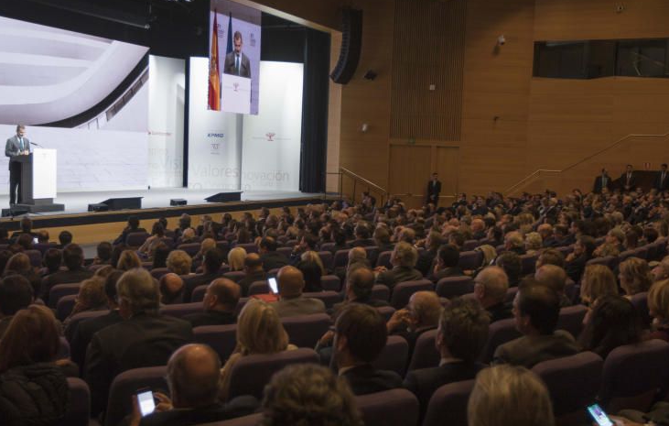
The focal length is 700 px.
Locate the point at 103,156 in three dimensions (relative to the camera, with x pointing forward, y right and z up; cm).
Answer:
(1670, -547, 134)

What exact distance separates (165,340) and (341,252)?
13.1 ft

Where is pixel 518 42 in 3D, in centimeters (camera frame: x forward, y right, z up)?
(1927, 499, 462)

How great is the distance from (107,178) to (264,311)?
14.9m

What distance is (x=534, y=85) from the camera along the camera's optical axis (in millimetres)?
19158

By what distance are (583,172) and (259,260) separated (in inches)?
577

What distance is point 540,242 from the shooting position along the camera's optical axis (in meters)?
7.70

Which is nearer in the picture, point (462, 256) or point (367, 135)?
point (462, 256)

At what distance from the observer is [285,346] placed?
3.10m

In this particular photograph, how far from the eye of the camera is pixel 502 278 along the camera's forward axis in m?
4.17

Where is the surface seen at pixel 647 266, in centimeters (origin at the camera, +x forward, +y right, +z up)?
(470, 209, -36)

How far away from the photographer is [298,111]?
812 inches

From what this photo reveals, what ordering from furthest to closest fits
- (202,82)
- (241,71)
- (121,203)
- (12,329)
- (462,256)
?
(202,82)
(241,71)
(121,203)
(462,256)
(12,329)

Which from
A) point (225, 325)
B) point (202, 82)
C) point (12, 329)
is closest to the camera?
point (12, 329)

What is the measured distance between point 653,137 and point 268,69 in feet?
34.8

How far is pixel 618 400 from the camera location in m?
3.11

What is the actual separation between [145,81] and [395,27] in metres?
7.19

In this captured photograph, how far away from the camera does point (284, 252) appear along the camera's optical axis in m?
7.68

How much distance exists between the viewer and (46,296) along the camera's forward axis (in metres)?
5.68

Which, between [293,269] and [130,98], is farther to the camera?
[130,98]

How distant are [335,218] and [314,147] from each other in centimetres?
998

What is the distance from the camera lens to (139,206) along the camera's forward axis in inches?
538
